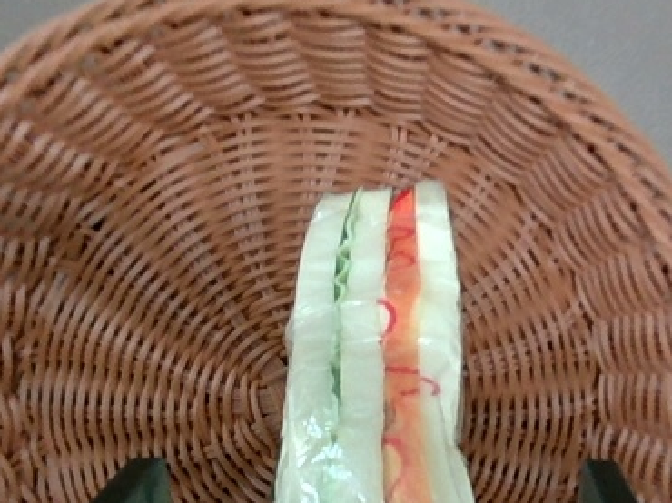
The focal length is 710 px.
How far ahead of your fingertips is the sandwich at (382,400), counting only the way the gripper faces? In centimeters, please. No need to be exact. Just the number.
2
